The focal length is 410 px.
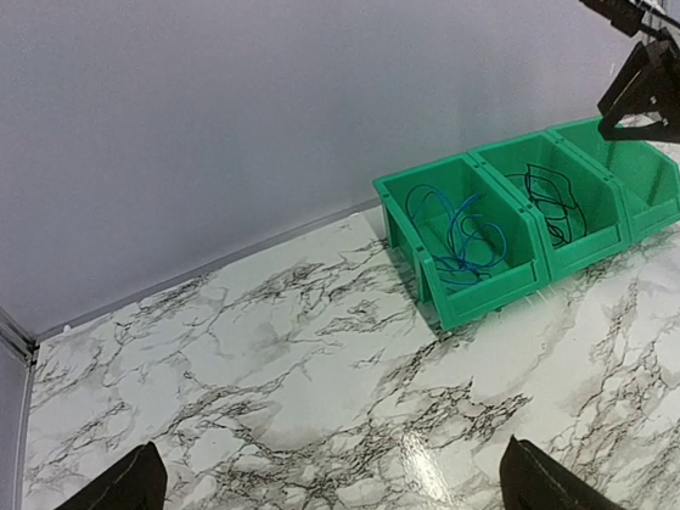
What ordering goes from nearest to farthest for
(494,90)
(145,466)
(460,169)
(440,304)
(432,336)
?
(145,466), (440,304), (432,336), (460,169), (494,90)

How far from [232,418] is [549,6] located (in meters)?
0.660

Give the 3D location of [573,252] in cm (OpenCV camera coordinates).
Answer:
(23.5, -0.3, 36.8)

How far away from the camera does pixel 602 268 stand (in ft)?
1.302

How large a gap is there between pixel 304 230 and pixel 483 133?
302mm

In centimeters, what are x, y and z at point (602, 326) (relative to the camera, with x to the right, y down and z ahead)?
(26.2, 7.0, 34.8)

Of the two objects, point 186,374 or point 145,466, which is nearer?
point 145,466

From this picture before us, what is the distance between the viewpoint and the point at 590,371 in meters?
0.320

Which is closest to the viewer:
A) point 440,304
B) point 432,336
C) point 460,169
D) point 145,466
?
point 145,466

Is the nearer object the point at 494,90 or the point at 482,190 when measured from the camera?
the point at 482,190

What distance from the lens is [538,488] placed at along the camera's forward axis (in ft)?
0.240

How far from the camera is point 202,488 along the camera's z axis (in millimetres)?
315

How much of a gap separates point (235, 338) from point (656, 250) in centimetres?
50.6

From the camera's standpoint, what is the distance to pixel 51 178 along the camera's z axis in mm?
401

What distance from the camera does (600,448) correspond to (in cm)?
26.9

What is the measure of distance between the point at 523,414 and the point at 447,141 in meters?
0.389

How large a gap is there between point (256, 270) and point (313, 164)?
15.3 cm

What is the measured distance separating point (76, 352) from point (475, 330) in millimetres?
495

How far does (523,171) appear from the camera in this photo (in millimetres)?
491

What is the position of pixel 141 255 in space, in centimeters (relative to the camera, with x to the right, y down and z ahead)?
(-26.7, 0.0, 51.1)

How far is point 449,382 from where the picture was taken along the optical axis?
349mm

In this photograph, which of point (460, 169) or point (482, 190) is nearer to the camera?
point (482, 190)

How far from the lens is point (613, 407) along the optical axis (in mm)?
290
